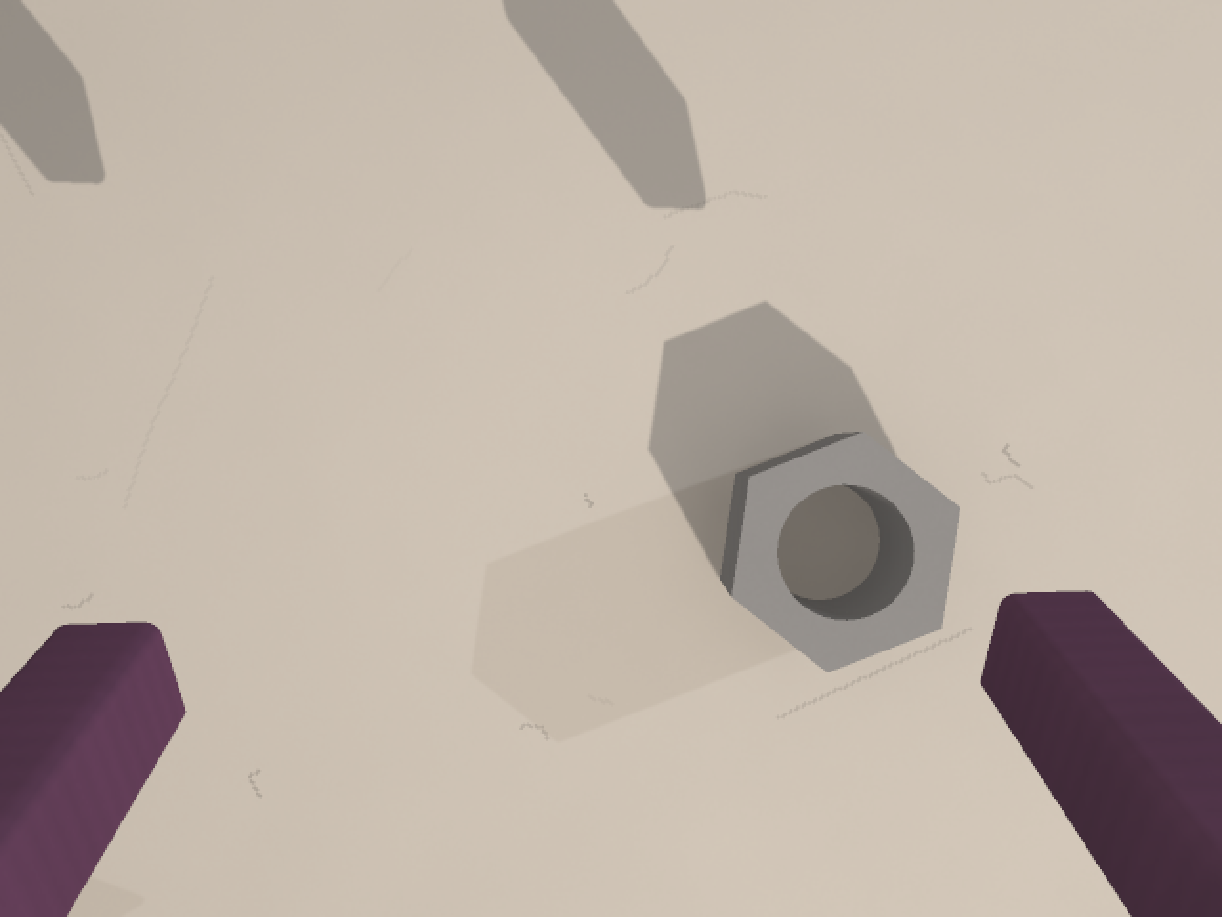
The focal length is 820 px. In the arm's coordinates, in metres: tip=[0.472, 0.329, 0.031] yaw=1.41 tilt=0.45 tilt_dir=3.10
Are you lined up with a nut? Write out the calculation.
Nut: pixel (894, 577)
Spot straight below the gripper: (604, 574)
Error right in the picture ≈ 0.047 m
Error up in the picture ≈ 0.000 m
Picture right, in the arm's axes = (cos(yaw), sin(yaw)) = (cos(1.41), sin(1.41)) = (0.160, 0.987)
Picture up, in the arm's axes = (-sin(yaw), cos(yaw)) = (-0.987, 0.160)
Move = error right · picture right + error up · picture up = 0.047 · (0.160, 0.987) + 0.000 · (-0.987, 0.160) = (0.008, 0.046) m
Target = tip + move = (0.472, 0.329) + (0.008, 0.046) = (0.480, 0.375) m
Length of the move = √(0.008² + 0.046²) = 0.047 m
Lined up (within 0.02 m)? 0.047 ≥ 0.02, so no
